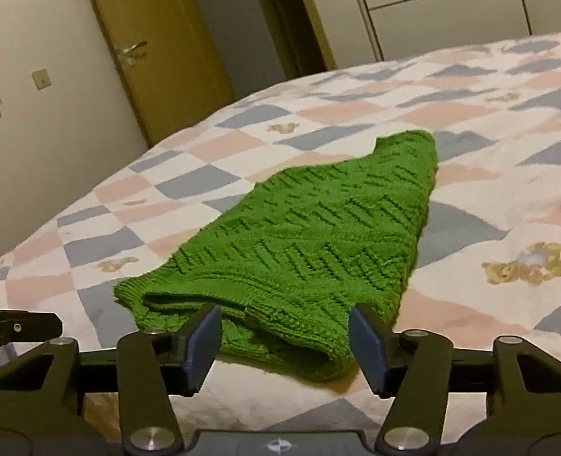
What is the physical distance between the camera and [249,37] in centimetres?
364.8

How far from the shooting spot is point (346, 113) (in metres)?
0.922

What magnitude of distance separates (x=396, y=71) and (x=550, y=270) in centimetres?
106.7

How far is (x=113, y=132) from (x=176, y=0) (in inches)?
38.96

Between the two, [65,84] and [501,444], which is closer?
[501,444]

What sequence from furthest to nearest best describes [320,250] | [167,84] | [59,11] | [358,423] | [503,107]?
1. [167,84]
2. [59,11]
3. [503,107]
4. [320,250]
5. [358,423]

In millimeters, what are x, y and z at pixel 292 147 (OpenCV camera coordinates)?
(23, -160, 842)

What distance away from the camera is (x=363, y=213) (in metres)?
0.416

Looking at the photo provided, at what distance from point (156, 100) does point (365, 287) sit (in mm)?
2218

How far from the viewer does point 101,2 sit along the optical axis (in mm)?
1943

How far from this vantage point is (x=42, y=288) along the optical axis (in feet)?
1.758

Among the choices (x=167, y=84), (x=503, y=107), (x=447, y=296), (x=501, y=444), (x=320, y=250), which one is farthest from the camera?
(x=167, y=84)

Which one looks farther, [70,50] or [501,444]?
[70,50]

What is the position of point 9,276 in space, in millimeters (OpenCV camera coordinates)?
(-464, 86, 626)

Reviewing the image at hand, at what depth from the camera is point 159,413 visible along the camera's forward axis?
0.063 m

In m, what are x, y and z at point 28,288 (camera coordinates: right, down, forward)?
(-0.371, 0.092, 0.551)

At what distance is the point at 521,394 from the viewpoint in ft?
0.210

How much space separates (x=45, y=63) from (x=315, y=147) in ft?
5.514

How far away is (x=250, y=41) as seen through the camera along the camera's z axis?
3.657 m

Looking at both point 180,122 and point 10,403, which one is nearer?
point 10,403

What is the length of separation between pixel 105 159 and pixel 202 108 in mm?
746

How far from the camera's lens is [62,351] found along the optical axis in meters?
0.082

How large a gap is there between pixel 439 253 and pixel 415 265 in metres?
0.026
